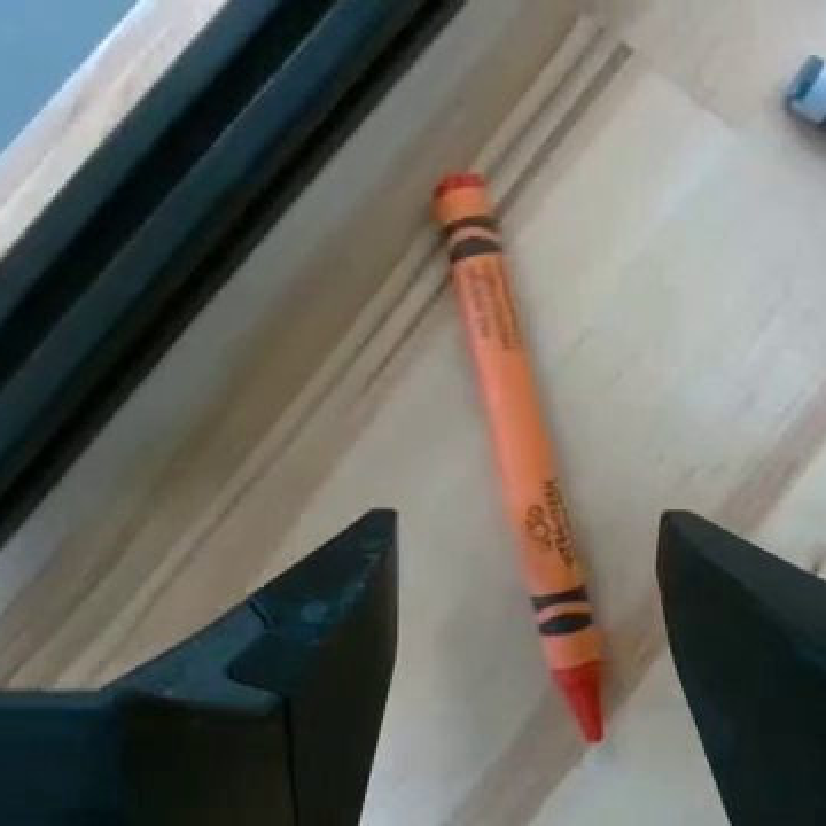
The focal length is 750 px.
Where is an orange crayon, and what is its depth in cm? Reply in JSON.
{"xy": [517, 462], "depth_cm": 11.5}
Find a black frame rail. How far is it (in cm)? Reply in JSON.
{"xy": [33, 345], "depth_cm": 9.9}
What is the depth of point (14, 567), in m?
0.118
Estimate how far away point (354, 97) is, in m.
0.122
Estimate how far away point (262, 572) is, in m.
0.118
